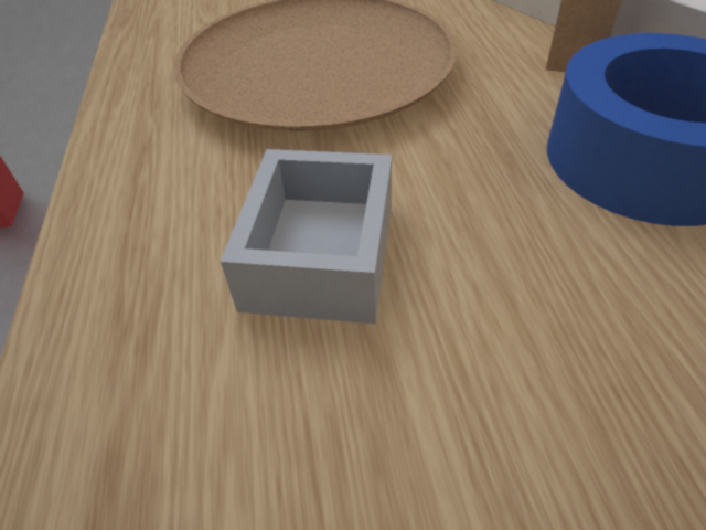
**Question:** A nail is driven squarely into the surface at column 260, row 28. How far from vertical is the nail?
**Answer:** 21°

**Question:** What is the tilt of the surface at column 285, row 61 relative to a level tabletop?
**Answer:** 0°

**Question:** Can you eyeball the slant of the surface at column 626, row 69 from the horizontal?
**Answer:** 90°

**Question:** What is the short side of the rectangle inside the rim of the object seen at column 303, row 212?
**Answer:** 4.8 centimeters

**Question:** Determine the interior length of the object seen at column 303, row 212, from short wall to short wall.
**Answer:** 6.3 centimeters

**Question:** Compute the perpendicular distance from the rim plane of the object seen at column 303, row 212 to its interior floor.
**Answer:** 2.6 centimeters

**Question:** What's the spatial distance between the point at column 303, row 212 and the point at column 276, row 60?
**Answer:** 18.2 centimeters

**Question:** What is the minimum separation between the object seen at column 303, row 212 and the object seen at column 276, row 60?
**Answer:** 4.6 centimeters

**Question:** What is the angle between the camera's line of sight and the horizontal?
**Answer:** 47°

